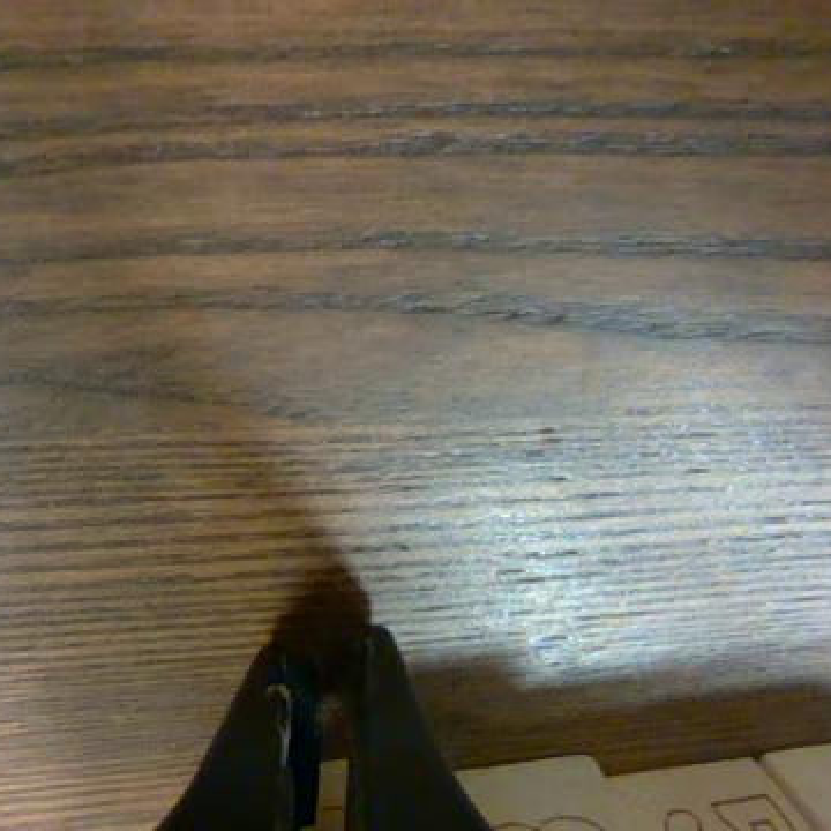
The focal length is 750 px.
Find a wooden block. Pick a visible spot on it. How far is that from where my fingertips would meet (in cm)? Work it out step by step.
Where the fingertips would meet: at (300, 682), depth ≈ 9.5 cm
Wooden block: at (723, 795), depth ≈ 11.5 cm
Forward = object depth - fingertip depth = 11.5 - 9.5 = 2.0 cm
Right of the fingertips ≈ 6.6 cm
Down from the fingertips ≈ 2.5 cm
Straight-line distance = sqrt(forward^2 + right^2 + down^2) = sqrt(2.0^2 + 6.6^2 + 2.5^2) = 7.3 cm
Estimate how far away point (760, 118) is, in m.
0.077
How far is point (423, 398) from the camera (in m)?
0.085
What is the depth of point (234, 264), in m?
0.075
